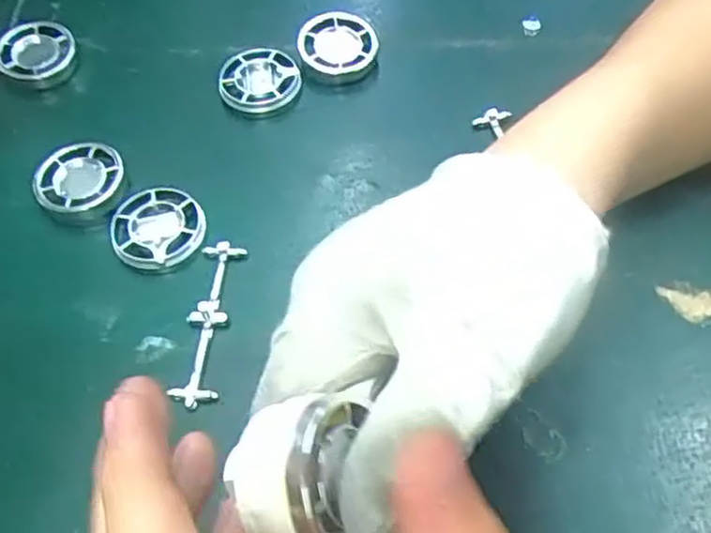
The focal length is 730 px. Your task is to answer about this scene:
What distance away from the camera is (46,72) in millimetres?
373

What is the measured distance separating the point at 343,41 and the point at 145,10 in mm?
136

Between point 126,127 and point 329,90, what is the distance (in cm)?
10.3

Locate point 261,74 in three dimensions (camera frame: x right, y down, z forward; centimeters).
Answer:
(-4.7, -9.6, 36.5)

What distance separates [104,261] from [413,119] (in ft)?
0.517

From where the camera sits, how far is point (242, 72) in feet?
1.185

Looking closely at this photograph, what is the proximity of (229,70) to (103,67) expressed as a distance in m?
0.077

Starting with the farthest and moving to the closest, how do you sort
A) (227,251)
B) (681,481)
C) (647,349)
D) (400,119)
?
(400,119), (227,251), (647,349), (681,481)

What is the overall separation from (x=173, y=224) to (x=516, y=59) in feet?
0.634

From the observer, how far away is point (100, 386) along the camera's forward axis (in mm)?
279

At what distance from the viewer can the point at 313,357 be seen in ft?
0.620

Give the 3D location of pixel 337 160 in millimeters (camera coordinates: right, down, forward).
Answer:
(-8, -48, 334)

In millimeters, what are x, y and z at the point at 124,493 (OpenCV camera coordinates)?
(-44, 43, 137)

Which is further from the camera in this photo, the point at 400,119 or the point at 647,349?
the point at 400,119

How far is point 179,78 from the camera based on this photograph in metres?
0.376

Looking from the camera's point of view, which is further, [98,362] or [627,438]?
[98,362]

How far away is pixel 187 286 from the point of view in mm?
302

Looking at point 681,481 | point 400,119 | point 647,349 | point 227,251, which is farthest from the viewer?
point 400,119

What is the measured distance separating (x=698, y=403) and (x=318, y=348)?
155mm

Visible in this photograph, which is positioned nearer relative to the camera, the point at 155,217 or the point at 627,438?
the point at 627,438

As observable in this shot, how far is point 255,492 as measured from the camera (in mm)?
161

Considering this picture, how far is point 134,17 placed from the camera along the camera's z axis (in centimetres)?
41.7

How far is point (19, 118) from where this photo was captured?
0.359 meters
